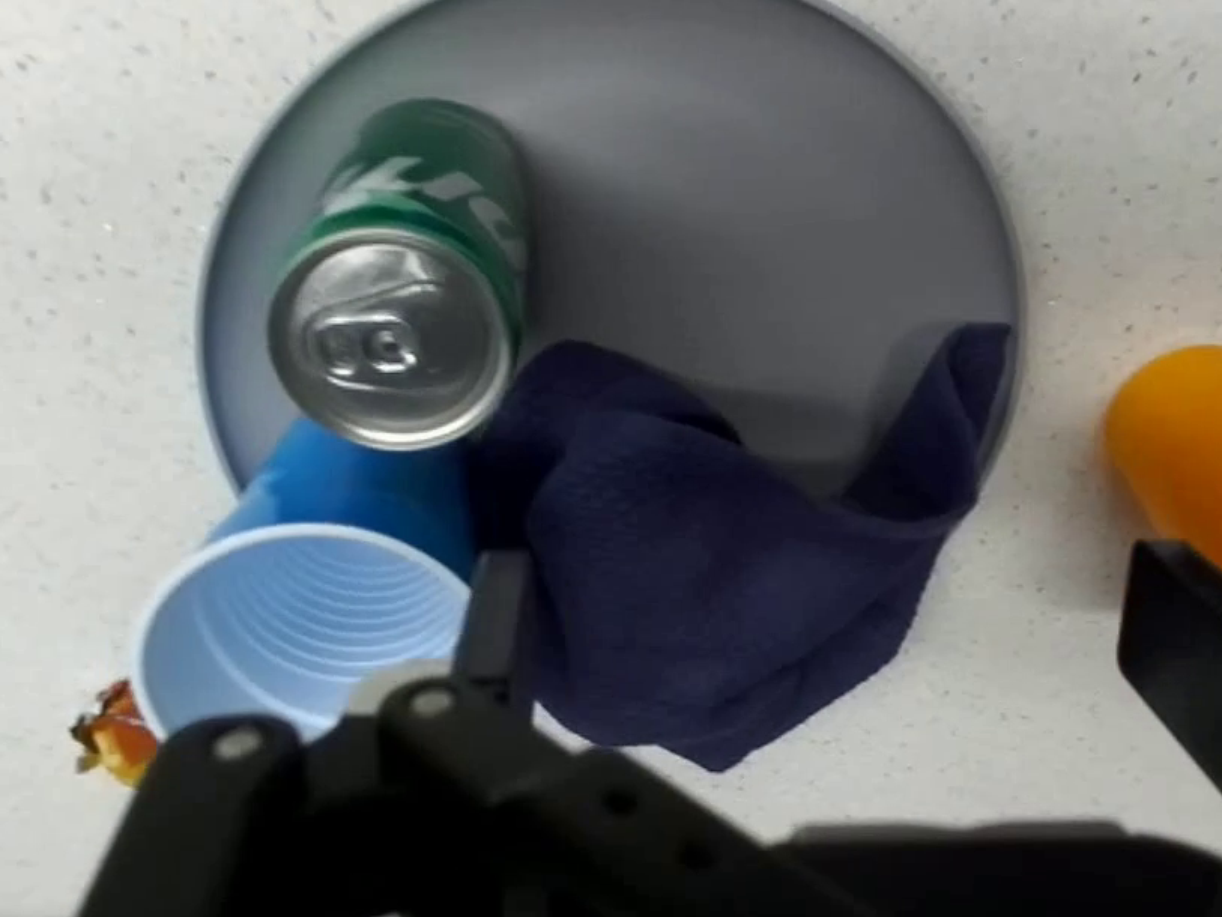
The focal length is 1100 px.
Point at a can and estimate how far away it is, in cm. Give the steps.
Position in the image: (396, 322)
Opposite edges: (302, 237), (523, 310)
Span in pixels = √((523 − 302)² + (310 − 237)²) = 233 px
Real span ≈ 5.1 cm
Distance from the camera = focal length × real span / span in pixels = 1100 × 5.1 / 233 = 24.1 cm
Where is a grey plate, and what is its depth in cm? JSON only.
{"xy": [770, 227], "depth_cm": 34.5}
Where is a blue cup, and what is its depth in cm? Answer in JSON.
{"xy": [316, 596], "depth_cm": 30.9}
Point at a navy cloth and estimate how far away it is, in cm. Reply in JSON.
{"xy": [729, 588], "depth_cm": 33.7}
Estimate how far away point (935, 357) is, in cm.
35.7
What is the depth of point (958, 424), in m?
0.345
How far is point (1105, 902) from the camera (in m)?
0.090
